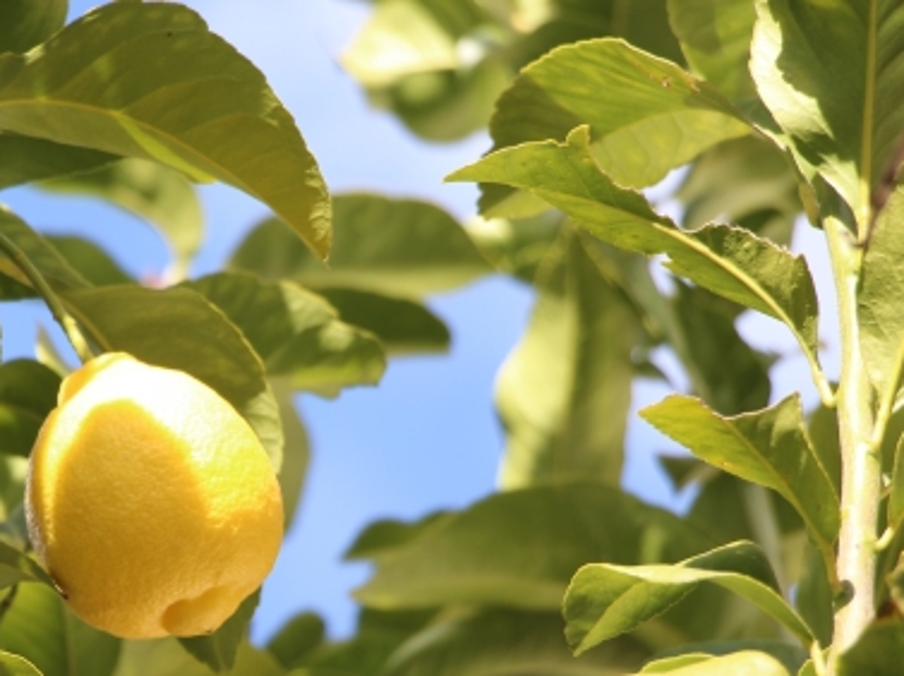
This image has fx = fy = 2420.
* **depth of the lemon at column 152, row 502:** 0.610 m.
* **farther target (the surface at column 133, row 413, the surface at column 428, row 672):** The surface at column 428, row 672.
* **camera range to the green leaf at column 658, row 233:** 0.620 m.
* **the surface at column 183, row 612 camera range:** 0.630 m.
